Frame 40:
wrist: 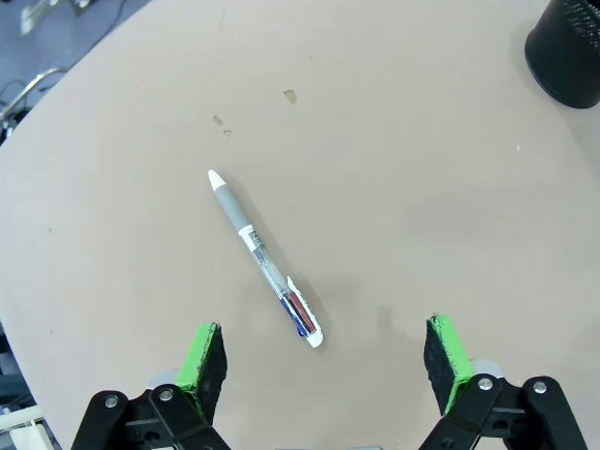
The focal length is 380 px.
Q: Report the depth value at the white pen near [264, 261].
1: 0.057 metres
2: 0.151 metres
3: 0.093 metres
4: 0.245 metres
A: 4
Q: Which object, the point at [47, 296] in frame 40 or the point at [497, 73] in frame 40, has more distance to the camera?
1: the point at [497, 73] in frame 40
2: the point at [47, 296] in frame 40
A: 2
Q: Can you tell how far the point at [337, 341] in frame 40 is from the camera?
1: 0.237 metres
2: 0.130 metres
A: 1
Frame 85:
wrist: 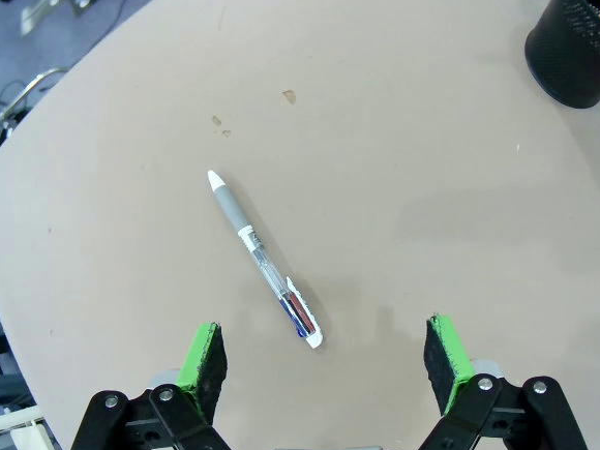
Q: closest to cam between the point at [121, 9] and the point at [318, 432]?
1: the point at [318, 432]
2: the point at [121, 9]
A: 1
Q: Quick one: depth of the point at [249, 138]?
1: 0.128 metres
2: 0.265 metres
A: 2
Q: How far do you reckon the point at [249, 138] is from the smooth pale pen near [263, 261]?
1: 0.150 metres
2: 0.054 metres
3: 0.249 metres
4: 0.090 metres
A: 4
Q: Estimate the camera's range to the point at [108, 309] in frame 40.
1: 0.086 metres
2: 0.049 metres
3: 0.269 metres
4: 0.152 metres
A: 3
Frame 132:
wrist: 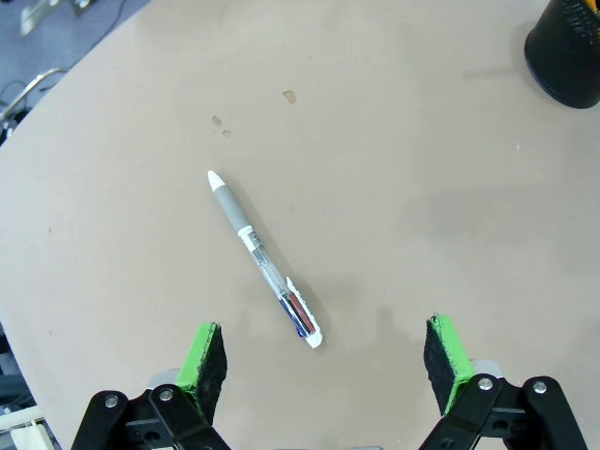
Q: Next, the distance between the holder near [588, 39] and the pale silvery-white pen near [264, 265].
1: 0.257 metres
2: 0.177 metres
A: 1
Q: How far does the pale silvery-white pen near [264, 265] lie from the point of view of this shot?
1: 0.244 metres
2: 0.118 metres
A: 1
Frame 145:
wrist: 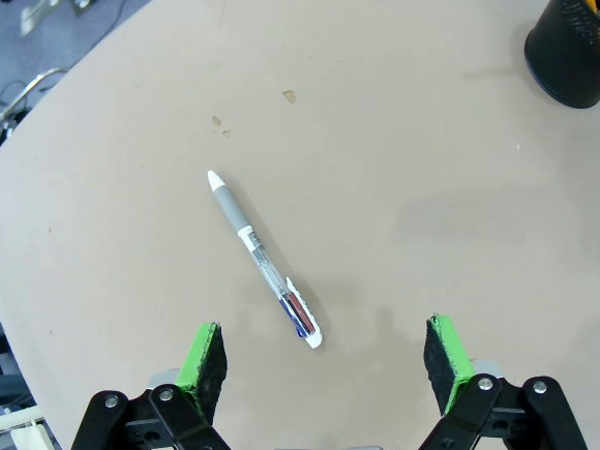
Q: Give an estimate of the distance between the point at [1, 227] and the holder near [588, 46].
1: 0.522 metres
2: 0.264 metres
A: 1
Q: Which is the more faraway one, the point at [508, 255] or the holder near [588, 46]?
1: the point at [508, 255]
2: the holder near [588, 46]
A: 1
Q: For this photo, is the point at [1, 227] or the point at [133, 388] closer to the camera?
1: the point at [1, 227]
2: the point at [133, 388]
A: 2
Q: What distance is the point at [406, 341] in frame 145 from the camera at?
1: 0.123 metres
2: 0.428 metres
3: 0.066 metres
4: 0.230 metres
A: 4
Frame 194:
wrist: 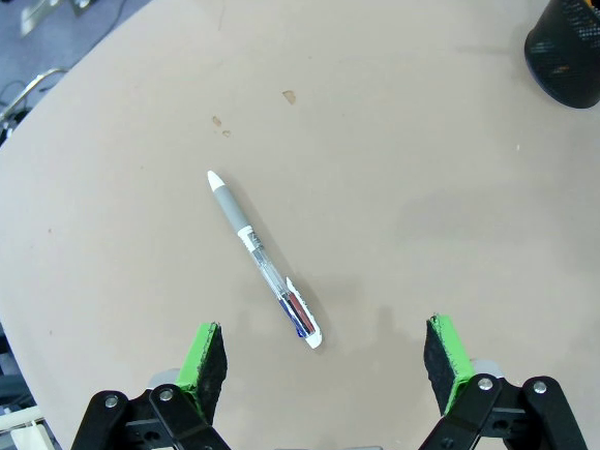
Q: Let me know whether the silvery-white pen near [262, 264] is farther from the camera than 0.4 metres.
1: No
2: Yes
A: 1
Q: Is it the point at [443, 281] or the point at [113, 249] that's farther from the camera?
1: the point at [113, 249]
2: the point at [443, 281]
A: 1
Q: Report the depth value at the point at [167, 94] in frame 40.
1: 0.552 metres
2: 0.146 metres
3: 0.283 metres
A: 3
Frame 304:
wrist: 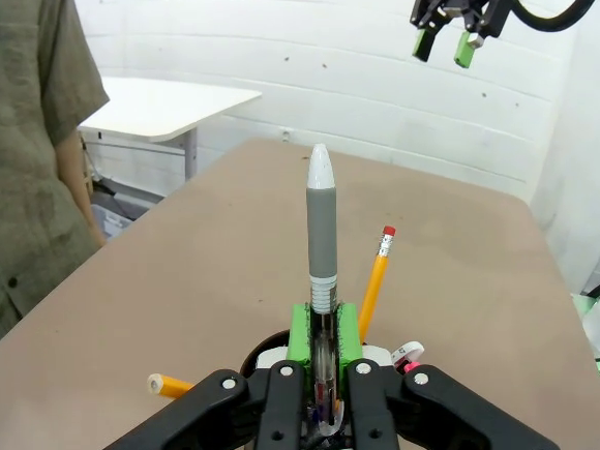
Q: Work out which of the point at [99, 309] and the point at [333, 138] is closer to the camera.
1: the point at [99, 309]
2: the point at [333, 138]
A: 1
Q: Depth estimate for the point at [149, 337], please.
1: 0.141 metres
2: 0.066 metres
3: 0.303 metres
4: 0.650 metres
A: 3
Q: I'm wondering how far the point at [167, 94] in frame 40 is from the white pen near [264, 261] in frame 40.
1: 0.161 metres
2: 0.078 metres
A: 1
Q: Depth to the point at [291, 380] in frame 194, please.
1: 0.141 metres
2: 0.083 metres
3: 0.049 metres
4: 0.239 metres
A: 4
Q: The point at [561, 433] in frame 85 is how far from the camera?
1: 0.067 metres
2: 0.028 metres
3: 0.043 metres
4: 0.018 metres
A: 1
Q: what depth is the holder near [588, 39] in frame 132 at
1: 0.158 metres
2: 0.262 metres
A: 1
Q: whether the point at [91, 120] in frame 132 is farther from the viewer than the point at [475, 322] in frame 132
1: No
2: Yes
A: 2
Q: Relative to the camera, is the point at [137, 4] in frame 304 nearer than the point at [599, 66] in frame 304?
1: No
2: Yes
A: 1
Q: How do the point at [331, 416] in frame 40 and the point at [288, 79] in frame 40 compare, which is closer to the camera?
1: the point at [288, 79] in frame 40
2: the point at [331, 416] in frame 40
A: 2
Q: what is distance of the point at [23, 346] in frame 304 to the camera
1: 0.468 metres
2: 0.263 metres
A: 2
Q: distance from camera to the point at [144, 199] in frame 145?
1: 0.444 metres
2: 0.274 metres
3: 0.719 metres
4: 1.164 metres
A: 2
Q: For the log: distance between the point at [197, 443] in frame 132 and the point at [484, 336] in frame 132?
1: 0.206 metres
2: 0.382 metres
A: 1
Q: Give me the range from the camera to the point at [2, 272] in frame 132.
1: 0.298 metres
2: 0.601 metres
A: 1
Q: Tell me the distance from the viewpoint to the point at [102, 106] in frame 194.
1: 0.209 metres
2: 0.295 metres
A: 2
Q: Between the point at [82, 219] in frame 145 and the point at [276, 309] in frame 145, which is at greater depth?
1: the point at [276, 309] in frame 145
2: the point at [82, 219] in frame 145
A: 2
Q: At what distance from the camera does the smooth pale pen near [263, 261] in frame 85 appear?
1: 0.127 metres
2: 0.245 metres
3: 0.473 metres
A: 2
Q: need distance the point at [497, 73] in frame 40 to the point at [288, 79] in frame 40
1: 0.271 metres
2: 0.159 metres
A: 2
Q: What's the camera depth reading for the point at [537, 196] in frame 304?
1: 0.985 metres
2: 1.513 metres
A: 2
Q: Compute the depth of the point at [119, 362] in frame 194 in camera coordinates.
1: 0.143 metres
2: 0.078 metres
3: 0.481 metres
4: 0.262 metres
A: 4
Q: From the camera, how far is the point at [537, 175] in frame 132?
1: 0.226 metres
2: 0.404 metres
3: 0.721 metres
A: 1
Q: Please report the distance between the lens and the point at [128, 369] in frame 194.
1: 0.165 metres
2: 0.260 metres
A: 2
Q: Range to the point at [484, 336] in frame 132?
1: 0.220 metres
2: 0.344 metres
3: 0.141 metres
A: 1
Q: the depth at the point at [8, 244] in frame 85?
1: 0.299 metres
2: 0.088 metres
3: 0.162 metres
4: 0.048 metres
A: 1
